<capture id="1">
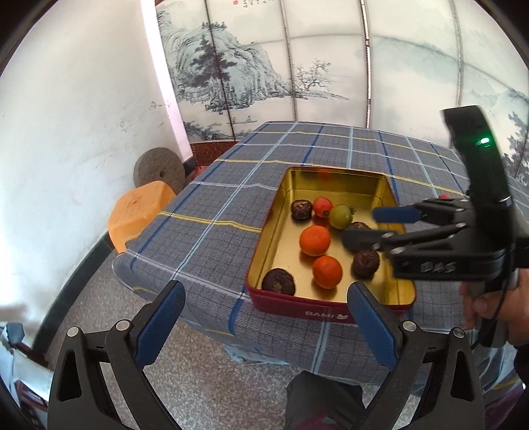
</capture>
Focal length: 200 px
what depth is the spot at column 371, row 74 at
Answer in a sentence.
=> I'd estimate 66 cm.
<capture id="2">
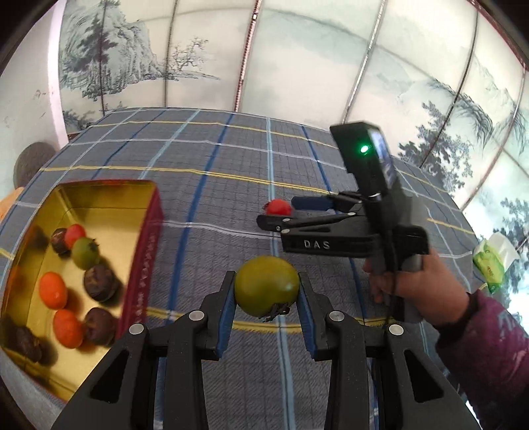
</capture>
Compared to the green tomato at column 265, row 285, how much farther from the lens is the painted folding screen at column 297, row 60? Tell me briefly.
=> About 53 cm.
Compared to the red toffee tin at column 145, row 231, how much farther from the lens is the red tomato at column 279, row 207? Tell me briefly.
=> by 8 cm
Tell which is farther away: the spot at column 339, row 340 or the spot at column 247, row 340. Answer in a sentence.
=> My answer is the spot at column 247, row 340.
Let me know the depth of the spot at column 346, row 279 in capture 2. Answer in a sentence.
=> I'd say 22 cm.
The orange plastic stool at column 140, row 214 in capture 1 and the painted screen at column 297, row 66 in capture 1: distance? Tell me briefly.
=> Roughly 112 cm.
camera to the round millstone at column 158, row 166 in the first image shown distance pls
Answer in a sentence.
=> The depth is 141 cm.
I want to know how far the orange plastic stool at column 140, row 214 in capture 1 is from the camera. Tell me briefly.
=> 69 cm or so.
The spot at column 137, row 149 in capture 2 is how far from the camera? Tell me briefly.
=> Somewhere near 32 cm.
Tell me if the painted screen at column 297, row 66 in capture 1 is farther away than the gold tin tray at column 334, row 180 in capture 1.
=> Yes.
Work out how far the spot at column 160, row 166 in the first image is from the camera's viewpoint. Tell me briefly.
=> 142 cm from the camera.
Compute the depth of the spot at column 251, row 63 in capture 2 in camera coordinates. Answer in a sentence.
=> It's 65 cm away.
